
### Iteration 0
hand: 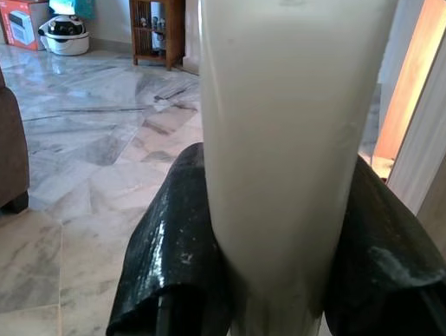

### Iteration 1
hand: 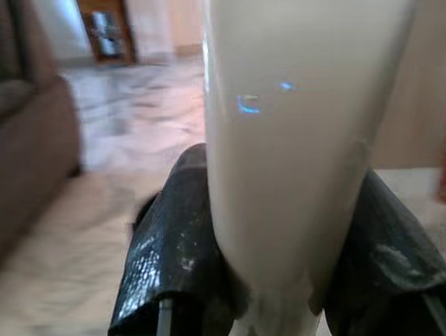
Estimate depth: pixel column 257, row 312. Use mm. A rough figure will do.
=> 67 mm
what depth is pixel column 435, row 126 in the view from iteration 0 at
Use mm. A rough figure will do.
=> 771 mm
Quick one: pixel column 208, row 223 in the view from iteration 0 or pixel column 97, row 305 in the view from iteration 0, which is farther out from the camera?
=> Pixel column 97, row 305 in the view from iteration 0
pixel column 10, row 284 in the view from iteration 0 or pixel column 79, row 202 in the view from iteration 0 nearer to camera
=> Pixel column 10, row 284 in the view from iteration 0
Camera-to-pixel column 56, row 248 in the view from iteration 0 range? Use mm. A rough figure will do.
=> 1103 mm
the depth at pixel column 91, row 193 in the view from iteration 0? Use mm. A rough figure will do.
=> 1347 mm
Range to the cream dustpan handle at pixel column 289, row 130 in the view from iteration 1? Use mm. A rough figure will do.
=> 71 mm
